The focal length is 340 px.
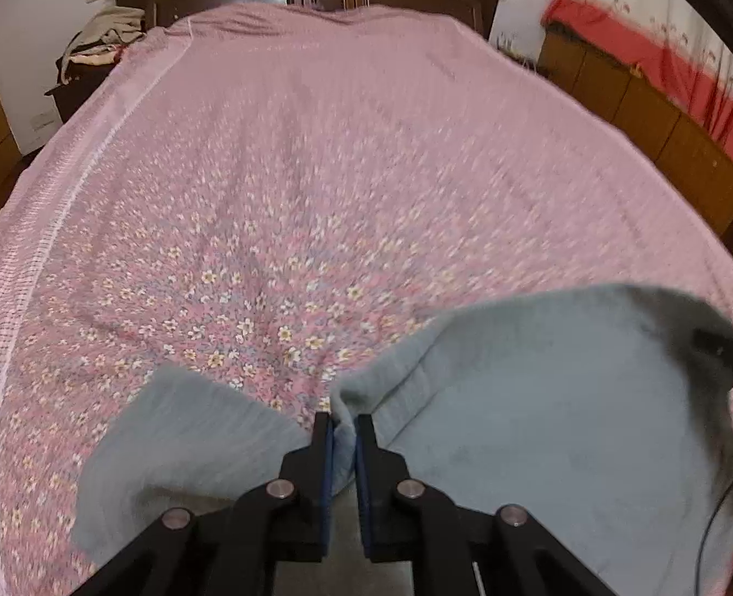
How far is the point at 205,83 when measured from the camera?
18.33 inches

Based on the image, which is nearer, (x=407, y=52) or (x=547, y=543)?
(x=547, y=543)

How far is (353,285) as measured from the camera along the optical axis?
0.672ft

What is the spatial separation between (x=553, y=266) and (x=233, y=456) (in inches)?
10.17

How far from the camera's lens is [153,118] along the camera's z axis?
36.8 centimetres

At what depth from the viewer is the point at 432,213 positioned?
259 millimetres

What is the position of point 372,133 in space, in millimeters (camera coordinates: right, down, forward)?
(10, -183, 340)

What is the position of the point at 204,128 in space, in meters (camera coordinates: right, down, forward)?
(-0.189, -0.212, 0.335)

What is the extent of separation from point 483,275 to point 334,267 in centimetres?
10.2

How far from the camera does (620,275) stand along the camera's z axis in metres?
0.259

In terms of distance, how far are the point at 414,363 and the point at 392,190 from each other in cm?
17.4

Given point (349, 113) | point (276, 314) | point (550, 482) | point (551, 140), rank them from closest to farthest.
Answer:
1. point (550, 482)
2. point (276, 314)
3. point (349, 113)
4. point (551, 140)

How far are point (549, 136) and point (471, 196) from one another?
1.098ft

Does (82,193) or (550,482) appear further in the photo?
(82,193)

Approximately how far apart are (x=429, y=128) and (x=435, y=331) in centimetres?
31.4

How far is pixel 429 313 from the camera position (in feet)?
0.651

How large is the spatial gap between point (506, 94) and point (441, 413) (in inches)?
28.78

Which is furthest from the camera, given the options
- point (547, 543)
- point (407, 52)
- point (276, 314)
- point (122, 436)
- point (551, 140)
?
point (407, 52)

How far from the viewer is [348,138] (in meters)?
0.327

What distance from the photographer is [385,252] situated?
0.738ft

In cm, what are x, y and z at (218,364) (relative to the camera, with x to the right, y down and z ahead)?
(-7.8, 3.4, 16.2)

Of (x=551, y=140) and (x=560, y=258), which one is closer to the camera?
(x=560, y=258)

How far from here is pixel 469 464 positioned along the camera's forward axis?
0.432ft
